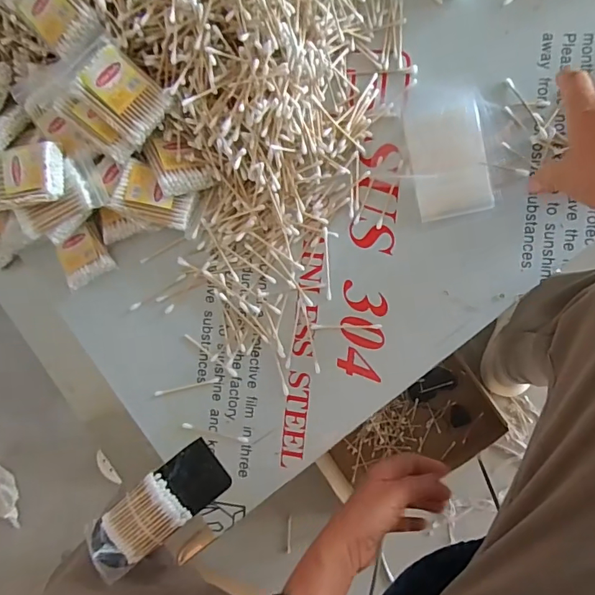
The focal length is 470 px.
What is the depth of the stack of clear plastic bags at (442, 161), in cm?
45.3
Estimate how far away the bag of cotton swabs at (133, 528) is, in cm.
48.4
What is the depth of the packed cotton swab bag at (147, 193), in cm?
46.6
